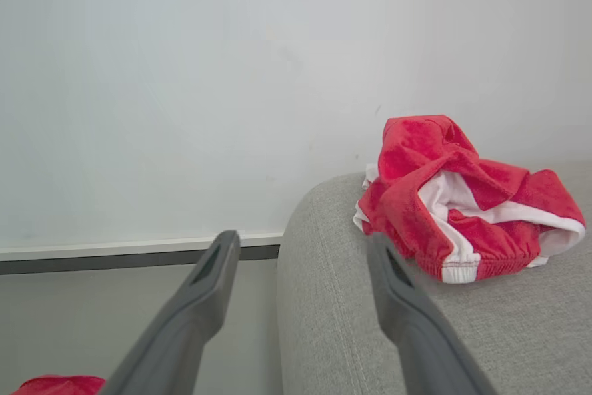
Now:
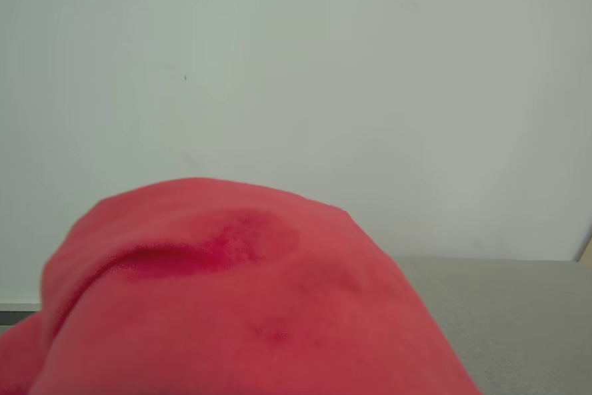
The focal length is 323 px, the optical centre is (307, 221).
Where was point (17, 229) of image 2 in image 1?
[111, 160]
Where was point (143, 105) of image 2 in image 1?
out of view
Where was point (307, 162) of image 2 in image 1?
[443, 32]
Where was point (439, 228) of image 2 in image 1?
out of view
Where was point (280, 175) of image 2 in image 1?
[406, 55]
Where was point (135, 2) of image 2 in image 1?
out of view
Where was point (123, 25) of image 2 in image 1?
out of view
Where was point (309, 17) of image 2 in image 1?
out of view
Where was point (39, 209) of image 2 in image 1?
[129, 133]
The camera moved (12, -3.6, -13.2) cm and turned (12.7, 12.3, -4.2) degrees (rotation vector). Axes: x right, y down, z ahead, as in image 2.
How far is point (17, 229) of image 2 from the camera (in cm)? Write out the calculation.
In image 1: (111, 160)
Lens distortion: too large to triangulate
Depth ≈ 63.5 cm
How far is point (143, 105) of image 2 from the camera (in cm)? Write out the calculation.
In image 1: out of view, so can't triangulate
Depth ≈ 61.2 cm
